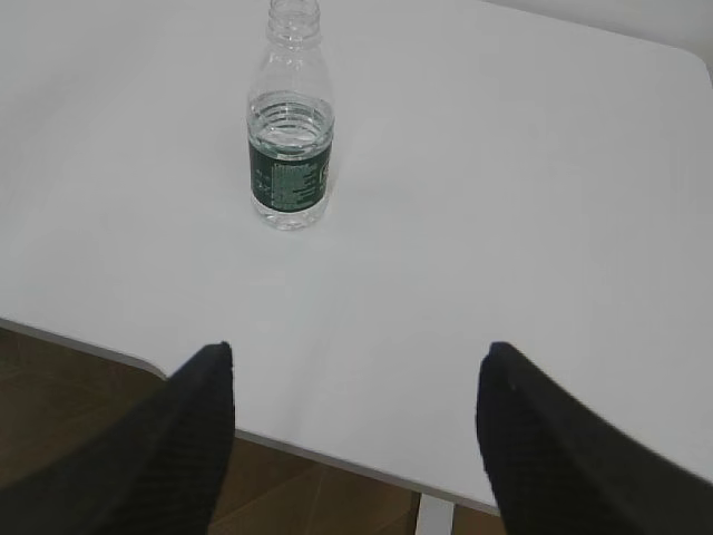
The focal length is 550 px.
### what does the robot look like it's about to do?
Probably reach for and grasp the item standing on the table, though it hasn't touched it yet.

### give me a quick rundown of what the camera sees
A clear plastic bottle with a dark green label stands on an otherwise empty white tabletop. Two dark, blurry gripper fingers come in from the bottom corners, and brown floor shows below the table edge.

### distance from camera to the surface at column 330, row 511? Reply in plain English.
The camera sees the surface at column 330, row 511 at a depth of 96.3 centimetres.

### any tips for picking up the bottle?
Grip it gently around the body and keep it upright, since the thin plastic could crush and no cap is visible.

### Give me the depth of the surface at column 339, row 175. Reply in plain English.
The depth at the surface at column 339, row 175 is 47.7 centimetres.

### How much further from the lens than the bottle at column 291, row 127 is the brown wood floor at column 67, row 414? Reply in plain English.
The depth offset of the brown wood floor at column 67, row 414 relative to the bottle at column 291, row 127 is 67.2 centimetres.

